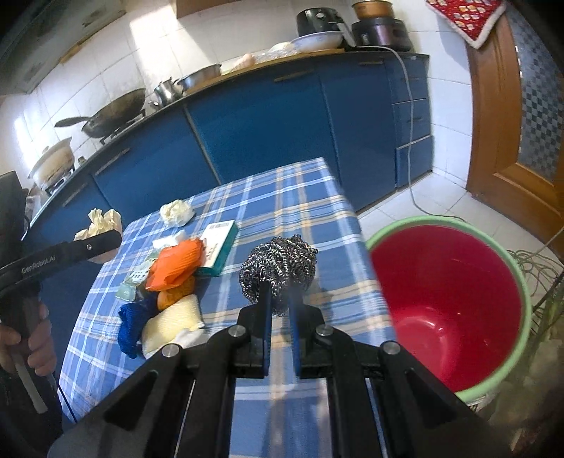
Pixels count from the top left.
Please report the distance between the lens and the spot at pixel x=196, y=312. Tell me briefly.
The range from the camera to the spot at pixel x=196, y=312 is 21.5 centimeters.
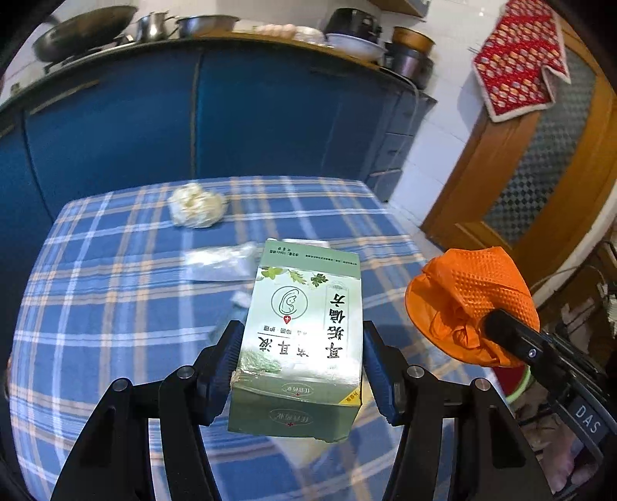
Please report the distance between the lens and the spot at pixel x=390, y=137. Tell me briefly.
The range from the camera to the spot at pixel x=390, y=137 is 96.9 centimeters.
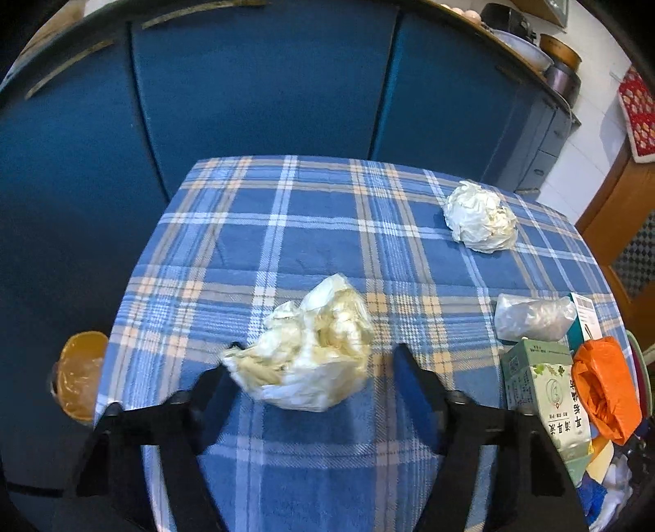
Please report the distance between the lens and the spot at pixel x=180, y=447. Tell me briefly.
The range from the camera to the spot at pixel x=180, y=447 is 4.7 centimeters.
